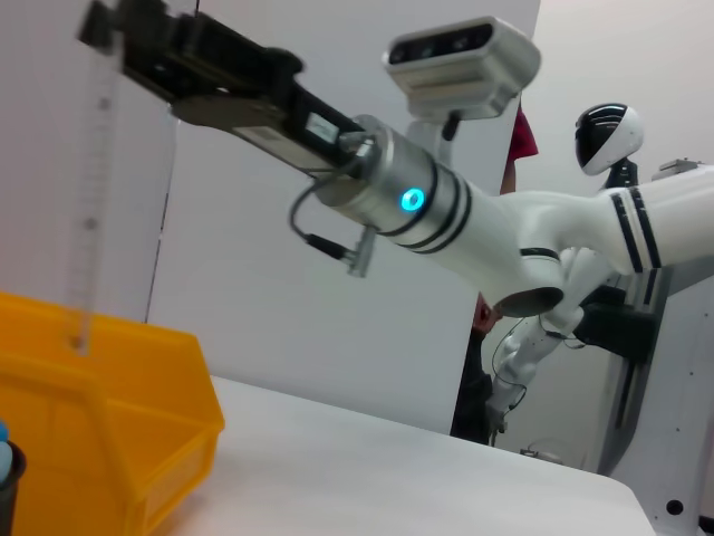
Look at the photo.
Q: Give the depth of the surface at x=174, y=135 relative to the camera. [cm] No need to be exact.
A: 86 cm or so.
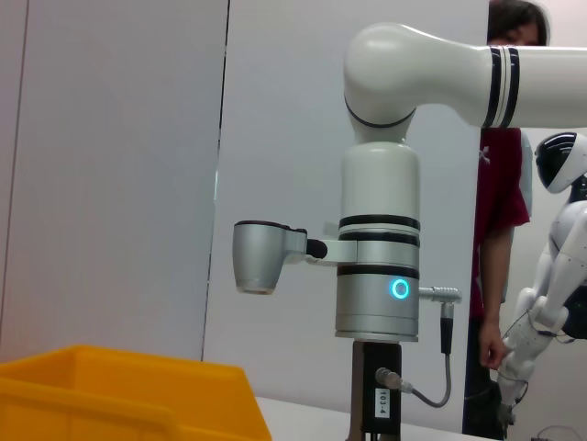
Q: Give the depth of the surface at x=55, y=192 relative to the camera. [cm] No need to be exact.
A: 59 cm or so.
